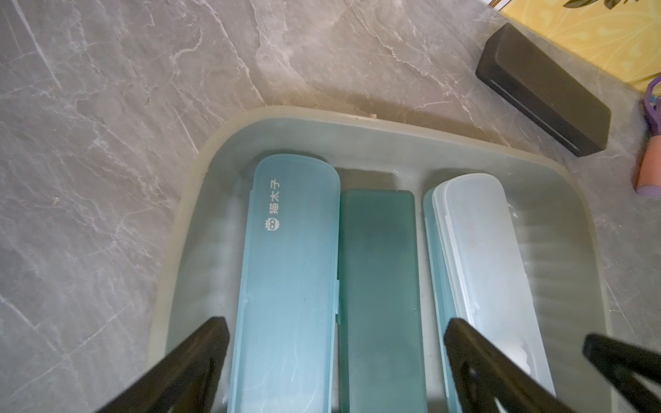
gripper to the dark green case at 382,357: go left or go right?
right

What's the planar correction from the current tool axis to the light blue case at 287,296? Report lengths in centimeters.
3.4 centimeters to the left, then 5.3 centimeters down

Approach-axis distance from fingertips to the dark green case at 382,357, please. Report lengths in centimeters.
5.1 centimeters

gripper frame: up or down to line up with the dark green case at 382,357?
down

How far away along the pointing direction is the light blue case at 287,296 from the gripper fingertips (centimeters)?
6.5 centimeters

